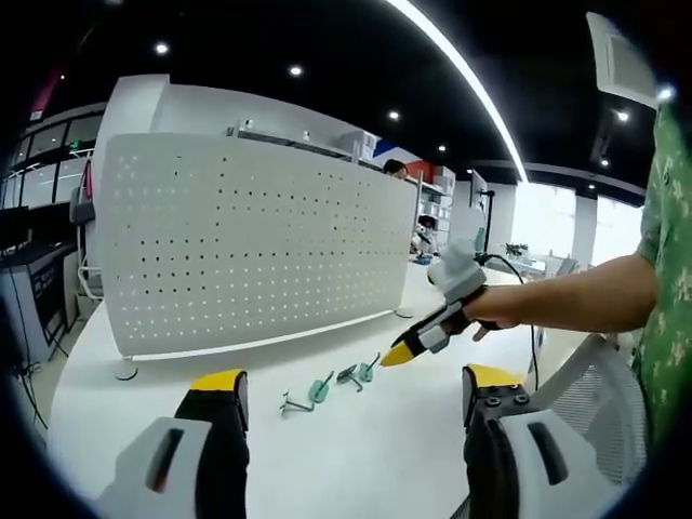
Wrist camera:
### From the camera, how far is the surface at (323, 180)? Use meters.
0.414 meters, roughly.

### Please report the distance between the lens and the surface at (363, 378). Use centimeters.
About 34.3 centimeters from the camera.

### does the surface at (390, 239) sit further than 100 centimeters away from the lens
Nope.

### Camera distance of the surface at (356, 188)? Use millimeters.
Roughly 471 millimeters from the viewpoint.

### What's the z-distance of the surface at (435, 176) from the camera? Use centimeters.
Its depth is about 469.9 centimeters.

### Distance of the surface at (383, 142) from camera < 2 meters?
Nope.

